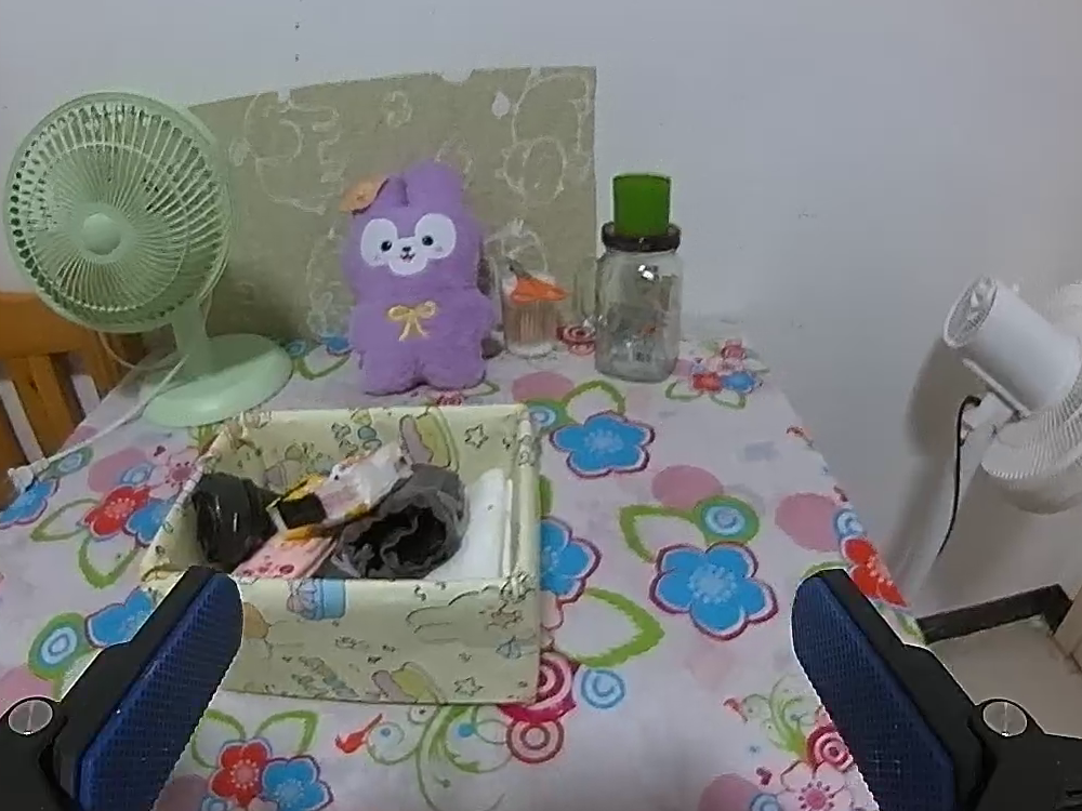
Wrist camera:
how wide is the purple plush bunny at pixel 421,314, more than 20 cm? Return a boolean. False
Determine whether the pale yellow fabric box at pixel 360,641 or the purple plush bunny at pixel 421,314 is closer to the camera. I'd say the pale yellow fabric box.
